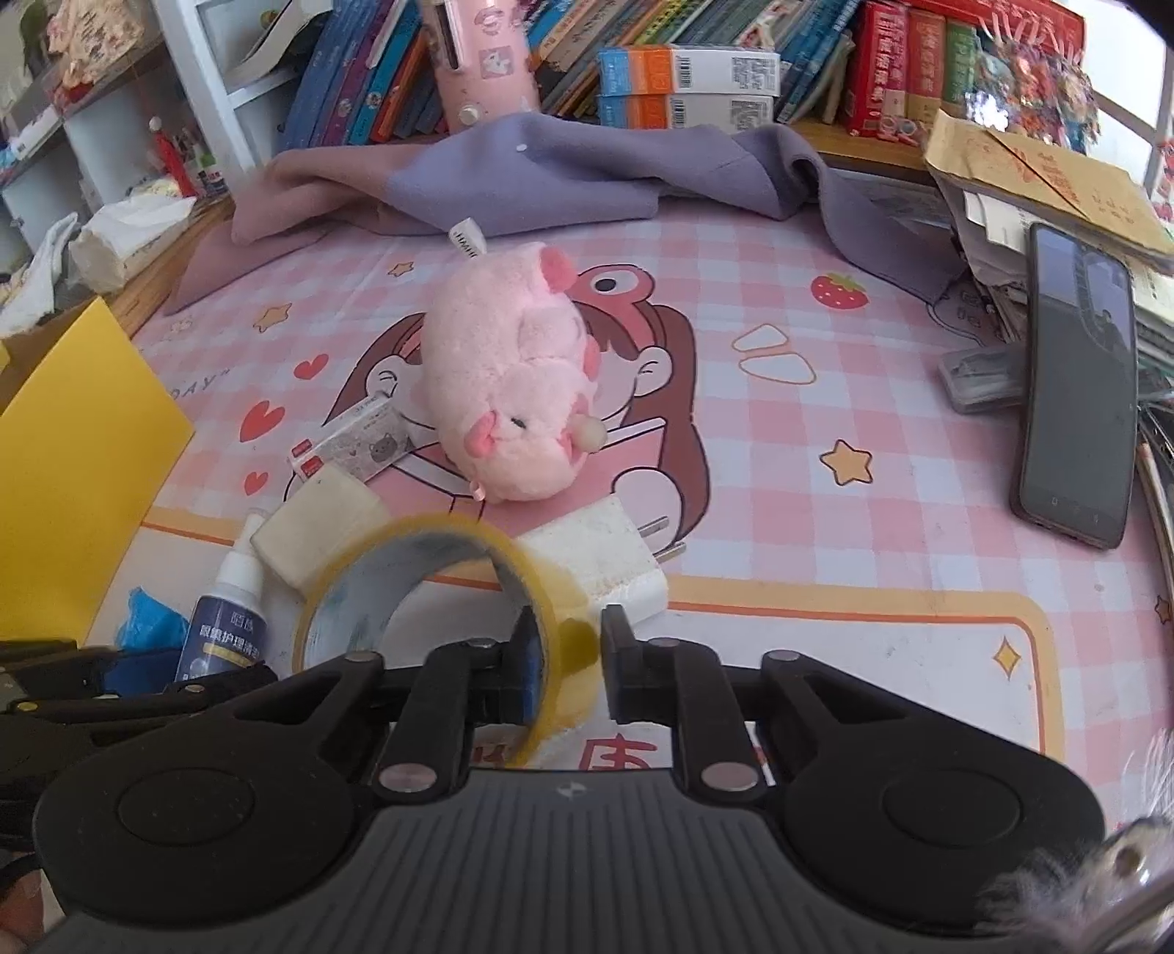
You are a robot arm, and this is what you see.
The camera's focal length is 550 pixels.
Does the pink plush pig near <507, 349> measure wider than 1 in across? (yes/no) yes
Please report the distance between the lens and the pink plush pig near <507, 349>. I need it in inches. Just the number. 7.9
